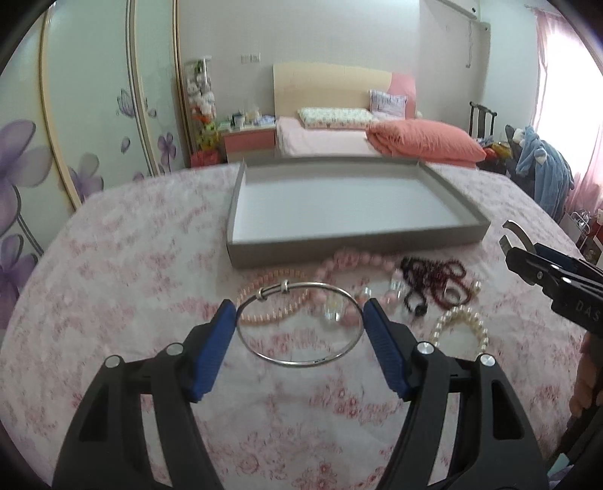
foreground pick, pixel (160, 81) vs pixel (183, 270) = Pixel (183, 270).
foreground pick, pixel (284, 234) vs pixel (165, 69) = Pixel (284, 234).
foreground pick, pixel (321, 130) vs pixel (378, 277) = Pixel (378, 277).
